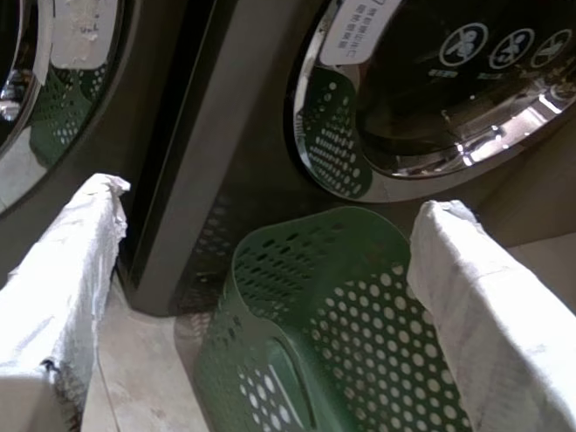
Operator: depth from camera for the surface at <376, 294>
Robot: About 0.840 meters
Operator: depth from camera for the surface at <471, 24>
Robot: About 0.605 meters
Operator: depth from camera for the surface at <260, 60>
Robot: About 0.531 meters
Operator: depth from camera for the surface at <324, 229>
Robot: About 0.793 meters
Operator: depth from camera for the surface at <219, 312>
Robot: About 0.710 meters
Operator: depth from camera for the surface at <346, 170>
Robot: About 0.713 meters
